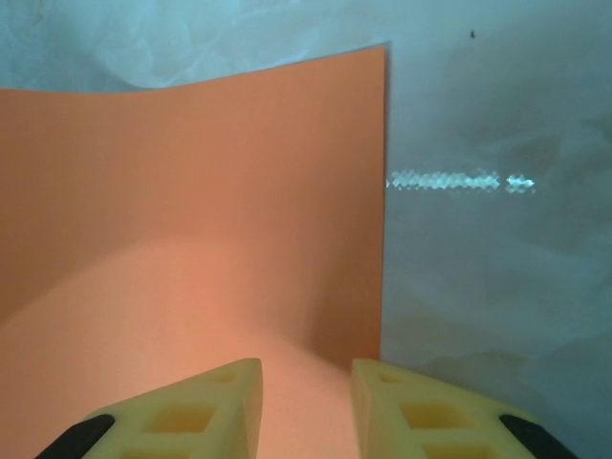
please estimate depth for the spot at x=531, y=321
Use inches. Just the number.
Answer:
2.7
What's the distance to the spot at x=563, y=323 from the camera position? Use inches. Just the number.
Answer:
2.6
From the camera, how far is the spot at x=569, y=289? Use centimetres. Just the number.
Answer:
6.4
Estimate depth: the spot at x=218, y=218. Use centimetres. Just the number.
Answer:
10.9
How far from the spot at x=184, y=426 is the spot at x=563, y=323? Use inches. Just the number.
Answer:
2.8
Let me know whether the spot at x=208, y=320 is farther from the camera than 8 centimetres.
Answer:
Yes
